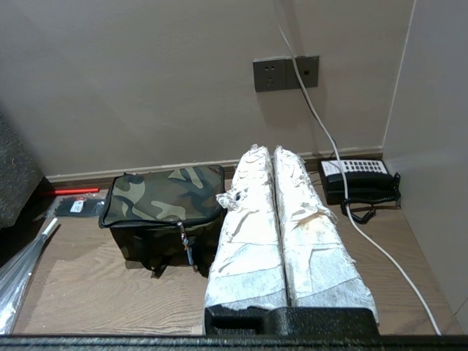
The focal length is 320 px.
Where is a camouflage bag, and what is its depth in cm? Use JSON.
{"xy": [163, 213], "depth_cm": 78.5}
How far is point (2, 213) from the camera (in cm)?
86.6
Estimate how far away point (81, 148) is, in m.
1.013
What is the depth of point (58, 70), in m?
0.837
